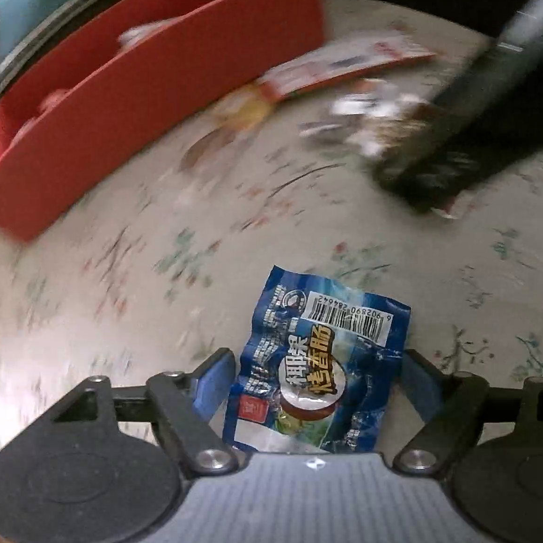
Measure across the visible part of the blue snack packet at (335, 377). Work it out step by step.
Actual size ≈ 6.3 cm
Endpoints: (242, 351), (388, 393)
Size in the image = sqrt((388 - 242)^2 + (393 - 351)^2) = 152 px
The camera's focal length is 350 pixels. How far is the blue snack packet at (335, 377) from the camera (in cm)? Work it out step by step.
Depth = focal length * actual size / size in the image = 350 * 6.3 / 152 = 14.5 cm
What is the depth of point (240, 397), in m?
0.137
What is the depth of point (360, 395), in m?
0.134
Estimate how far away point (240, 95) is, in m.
0.219
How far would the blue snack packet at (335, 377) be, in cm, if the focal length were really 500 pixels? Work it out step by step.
Depth = focal length * actual size / size in the image = 500 * 6.3 / 152 = 20.7 cm
